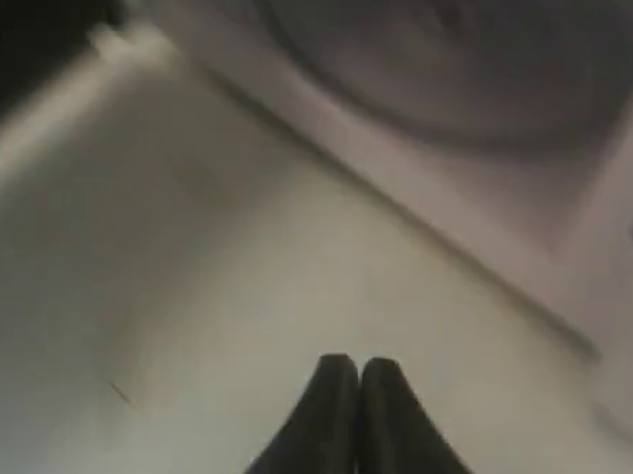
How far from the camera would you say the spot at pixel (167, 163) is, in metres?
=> 0.434 m
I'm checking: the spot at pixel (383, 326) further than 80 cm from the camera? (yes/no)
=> no
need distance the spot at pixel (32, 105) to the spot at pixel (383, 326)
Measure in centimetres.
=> 25.8 cm
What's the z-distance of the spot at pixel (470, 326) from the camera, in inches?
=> 15.1 in
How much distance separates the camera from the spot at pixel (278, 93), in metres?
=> 0.379 m
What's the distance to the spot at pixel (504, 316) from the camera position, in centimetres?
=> 38.9 cm
